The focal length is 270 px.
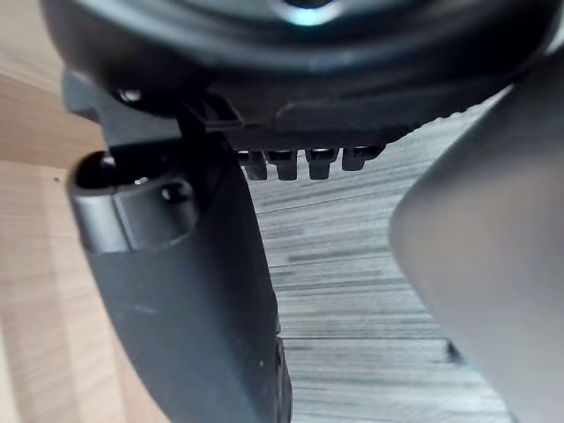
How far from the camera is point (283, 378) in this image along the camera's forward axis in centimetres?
7.2

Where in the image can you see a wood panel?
(35, 264)

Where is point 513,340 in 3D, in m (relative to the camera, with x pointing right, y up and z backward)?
(0.061, -0.034, -0.072)

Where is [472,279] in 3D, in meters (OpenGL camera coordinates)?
(0.052, -0.018, -0.075)

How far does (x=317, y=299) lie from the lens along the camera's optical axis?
0.651 m

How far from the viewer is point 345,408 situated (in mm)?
628

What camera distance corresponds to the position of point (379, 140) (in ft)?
0.265

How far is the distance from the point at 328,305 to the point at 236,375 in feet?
2.038

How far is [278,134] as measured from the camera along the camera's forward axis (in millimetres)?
70

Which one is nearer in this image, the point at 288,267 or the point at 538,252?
the point at 538,252

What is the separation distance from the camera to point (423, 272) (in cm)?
9.1

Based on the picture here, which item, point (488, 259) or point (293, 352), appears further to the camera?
point (293, 352)

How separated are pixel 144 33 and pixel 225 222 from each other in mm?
34

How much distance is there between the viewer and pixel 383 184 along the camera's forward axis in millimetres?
599

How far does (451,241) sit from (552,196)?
1.29 inches

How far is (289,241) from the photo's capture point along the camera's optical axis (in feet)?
2.211

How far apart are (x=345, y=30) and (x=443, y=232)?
6.4 centimetres

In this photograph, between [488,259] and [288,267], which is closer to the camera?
[488,259]
